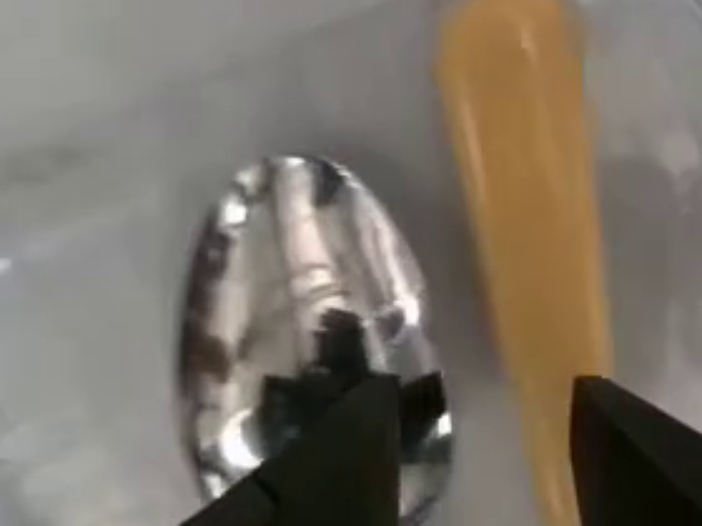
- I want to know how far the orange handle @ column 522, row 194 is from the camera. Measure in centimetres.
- 11.5 centimetres
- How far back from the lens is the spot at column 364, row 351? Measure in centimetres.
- 12.0 centimetres
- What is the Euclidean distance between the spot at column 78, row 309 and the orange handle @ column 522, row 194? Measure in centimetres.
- 7.9 centimetres
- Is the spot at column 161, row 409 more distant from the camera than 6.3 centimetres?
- yes
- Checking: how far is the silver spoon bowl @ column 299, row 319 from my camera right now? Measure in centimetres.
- 12.2 centimetres
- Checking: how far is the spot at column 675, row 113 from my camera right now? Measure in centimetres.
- 12.2 centimetres
